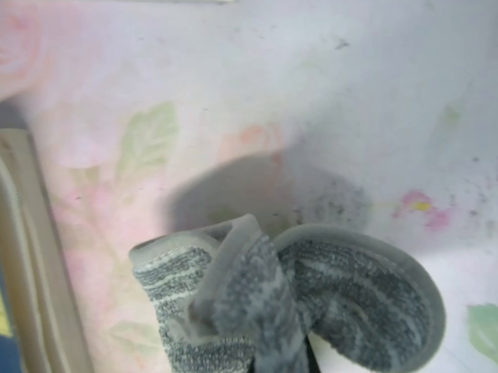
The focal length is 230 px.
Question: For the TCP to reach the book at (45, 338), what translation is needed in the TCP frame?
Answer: 0.136 m left, then 0.037 m down, then 0.019 m forward

